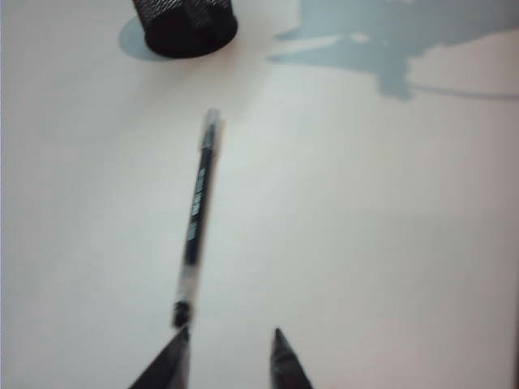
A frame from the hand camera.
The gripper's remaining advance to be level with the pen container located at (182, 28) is 26.3 centimeters.
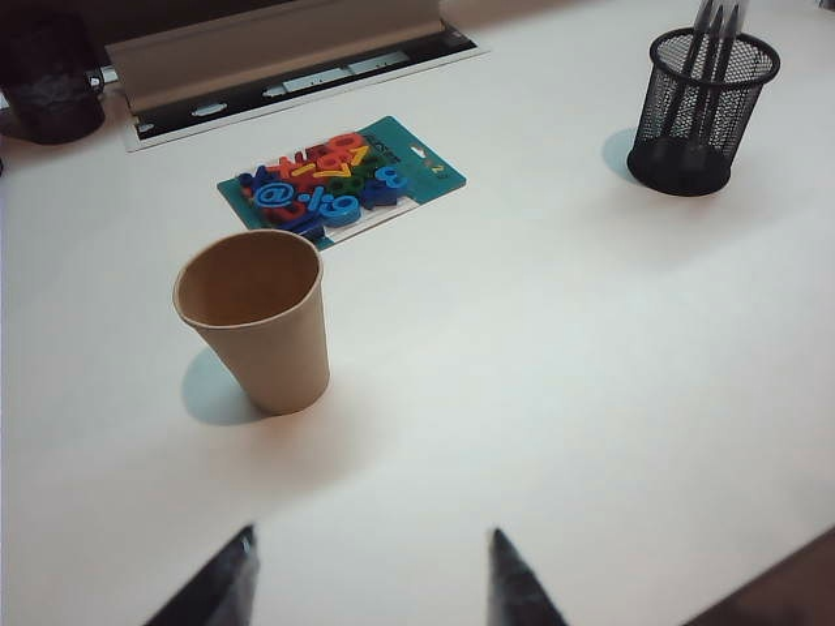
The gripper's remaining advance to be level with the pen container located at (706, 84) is 37.0 centimeters.
